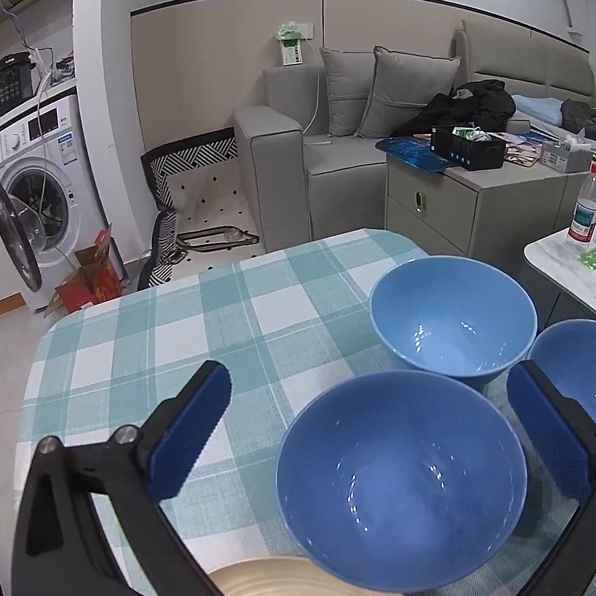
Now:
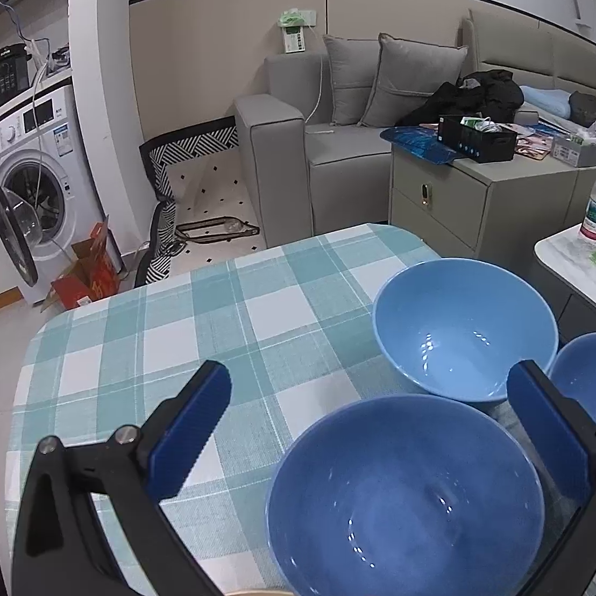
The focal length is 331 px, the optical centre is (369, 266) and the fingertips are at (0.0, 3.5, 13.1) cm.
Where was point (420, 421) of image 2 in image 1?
[413, 395]
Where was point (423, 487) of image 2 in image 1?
[415, 458]
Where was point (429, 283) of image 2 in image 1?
[420, 279]
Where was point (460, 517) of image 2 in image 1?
[449, 484]
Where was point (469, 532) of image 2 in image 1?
[458, 499]
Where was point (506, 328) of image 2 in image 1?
[492, 319]
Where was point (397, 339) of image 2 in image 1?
[394, 329]
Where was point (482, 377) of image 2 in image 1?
[471, 363]
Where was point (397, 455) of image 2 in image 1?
[391, 429]
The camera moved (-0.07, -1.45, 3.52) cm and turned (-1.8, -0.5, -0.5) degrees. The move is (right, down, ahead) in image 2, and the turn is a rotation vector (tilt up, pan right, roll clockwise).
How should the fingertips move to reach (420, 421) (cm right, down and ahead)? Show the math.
Match in image 1: (413, 395)
Lens distortion: too large to triangulate
Depth: about 20.9 cm
Right of the camera: about 3.6 cm
Down from the camera: about 10.7 cm
Offset = (right, down, depth) - fingertips = (3.6, 10.7, 20.9) - (0.0, 3.5, 13.1) = (3.6, 7.2, 7.8) cm
Between the fingers? no
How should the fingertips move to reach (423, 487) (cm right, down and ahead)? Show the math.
Match in image 1: (415, 458)
Lens distortion: too large to triangulate
Depth: about 20.7 cm
Right of the camera: about 4.1 cm
Down from the camera: about 16.7 cm
Offset = (right, down, depth) - fingertips = (4.1, 16.7, 20.7) - (0.0, 3.5, 13.1) = (4.1, 13.2, 7.6) cm
Between the fingers? no
